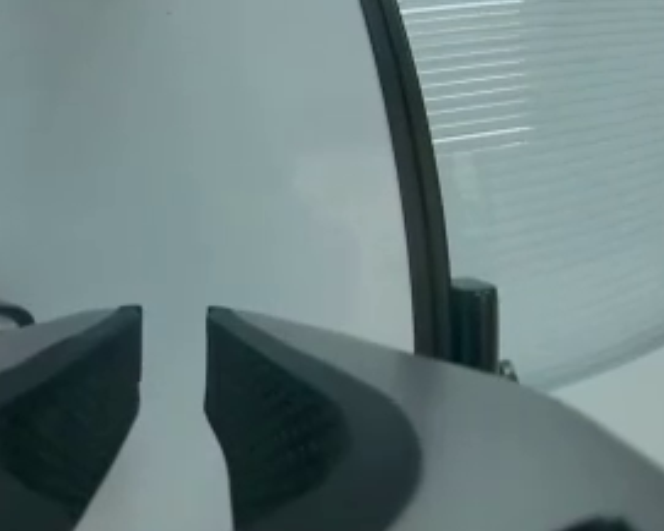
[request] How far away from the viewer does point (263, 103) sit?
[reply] That's 186 mm.
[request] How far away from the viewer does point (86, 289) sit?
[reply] That's 194 mm.
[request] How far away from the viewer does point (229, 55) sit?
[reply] That's 179 mm.
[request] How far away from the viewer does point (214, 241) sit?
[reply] That's 195 mm.
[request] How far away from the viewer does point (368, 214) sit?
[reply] That's 199 mm.
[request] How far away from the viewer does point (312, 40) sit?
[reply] That's 182 mm.
